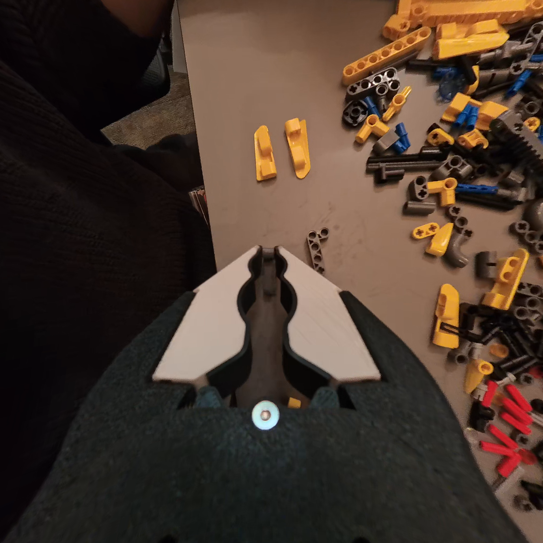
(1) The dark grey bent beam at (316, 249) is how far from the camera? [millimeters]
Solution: 159 mm
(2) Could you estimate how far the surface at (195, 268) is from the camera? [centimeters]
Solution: 23.3 cm
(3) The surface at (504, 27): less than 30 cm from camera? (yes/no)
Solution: yes
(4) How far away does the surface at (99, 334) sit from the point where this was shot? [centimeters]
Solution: 16.9 cm
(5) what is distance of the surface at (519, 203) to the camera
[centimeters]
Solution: 13.5 cm
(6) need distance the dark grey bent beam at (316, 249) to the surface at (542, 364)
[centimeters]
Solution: 14.7 cm
